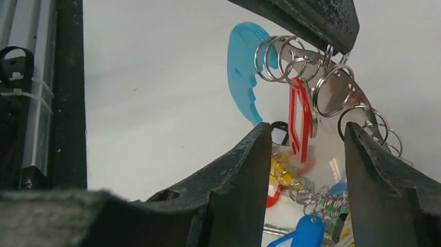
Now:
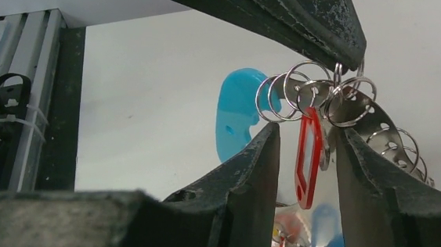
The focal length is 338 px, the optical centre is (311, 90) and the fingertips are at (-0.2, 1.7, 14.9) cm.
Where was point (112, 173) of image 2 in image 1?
[122, 146]
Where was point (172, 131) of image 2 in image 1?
[178, 103]
